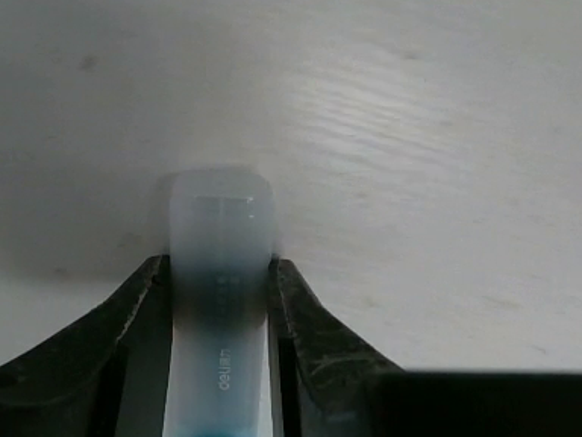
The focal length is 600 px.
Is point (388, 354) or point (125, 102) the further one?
point (388, 354)

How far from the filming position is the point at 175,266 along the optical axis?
0.466ft

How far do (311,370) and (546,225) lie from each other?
0.342ft

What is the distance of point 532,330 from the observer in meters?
0.178

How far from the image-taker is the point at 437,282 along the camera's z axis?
16.4 cm

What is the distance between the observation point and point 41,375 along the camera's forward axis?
0.243 feet

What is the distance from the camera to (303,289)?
4.73 inches

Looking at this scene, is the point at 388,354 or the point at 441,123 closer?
the point at 441,123

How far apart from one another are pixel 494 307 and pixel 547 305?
0.051 feet

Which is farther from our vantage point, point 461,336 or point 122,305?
point 461,336

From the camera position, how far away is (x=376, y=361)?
0.084 meters

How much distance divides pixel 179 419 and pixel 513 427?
0.461 feet

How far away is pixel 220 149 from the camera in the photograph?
0.443 ft

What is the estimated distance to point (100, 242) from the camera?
143mm

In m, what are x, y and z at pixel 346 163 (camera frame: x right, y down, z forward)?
(0.013, -0.013, 0.141)

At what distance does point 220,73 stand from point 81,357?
0.224 ft

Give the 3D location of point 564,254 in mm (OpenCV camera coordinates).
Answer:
(73, 9, 165)
